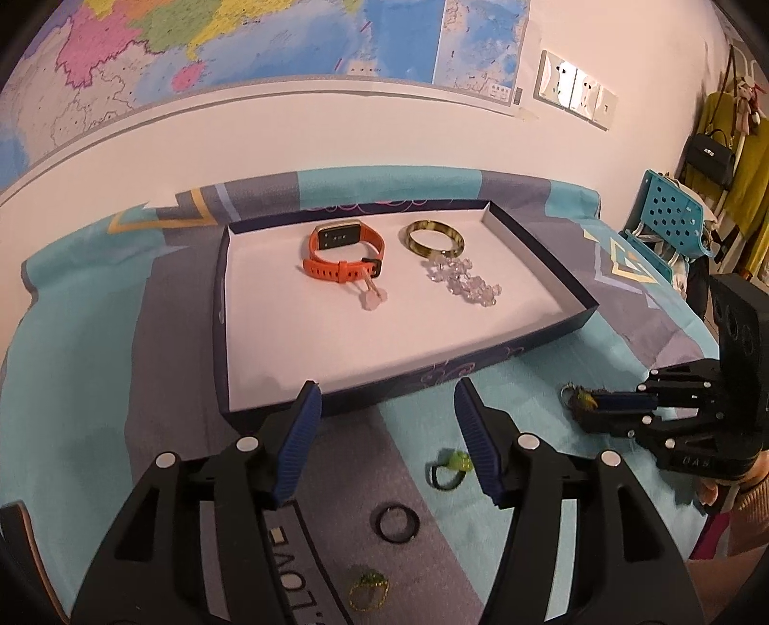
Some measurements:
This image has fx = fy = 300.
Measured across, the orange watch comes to 7 centimetres.
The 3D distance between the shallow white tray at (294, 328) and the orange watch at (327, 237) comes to 10 centimetres.
